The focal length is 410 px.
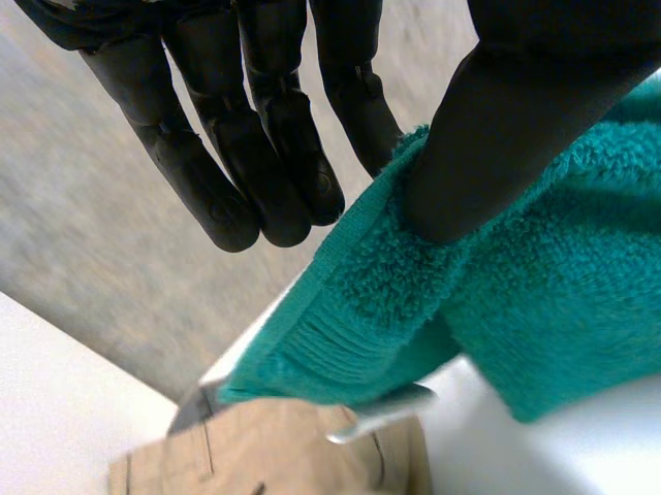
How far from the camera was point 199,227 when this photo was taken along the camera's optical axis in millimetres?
593

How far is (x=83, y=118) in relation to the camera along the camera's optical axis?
0.513 metres

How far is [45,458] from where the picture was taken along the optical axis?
36.1 centimetres

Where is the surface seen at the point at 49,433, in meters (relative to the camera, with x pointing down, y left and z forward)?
(0.176, 0.272, 0.387)

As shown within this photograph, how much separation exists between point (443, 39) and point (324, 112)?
23.3 cm

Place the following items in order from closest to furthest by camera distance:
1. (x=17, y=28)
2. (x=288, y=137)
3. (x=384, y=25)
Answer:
(x=288, y=137) → (x=17, y=28) → (x=384, y=25)

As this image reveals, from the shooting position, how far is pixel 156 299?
596 mm

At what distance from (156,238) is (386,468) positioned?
1.500ft

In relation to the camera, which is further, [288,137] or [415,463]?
[415,463]

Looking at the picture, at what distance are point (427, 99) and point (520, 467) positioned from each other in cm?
57.1

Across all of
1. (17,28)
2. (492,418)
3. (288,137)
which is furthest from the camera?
(17,28)

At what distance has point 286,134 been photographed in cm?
13.4

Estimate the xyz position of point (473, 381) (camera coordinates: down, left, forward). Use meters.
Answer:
(0.094, -0.102, 0.291)

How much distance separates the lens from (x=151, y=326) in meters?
0.603

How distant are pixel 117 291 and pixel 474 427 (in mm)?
509

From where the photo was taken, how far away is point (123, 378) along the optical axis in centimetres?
57.2

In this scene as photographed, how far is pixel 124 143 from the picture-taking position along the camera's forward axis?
53.5cm

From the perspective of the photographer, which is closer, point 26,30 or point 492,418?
point 492,418

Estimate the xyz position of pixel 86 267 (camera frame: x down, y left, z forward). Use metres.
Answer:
(0.023, 0.338, 0.555)

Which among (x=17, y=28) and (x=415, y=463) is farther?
(x=17, y=28)

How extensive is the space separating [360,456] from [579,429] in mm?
131

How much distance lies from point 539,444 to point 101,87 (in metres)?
0.593

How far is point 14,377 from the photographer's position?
413 millimetres
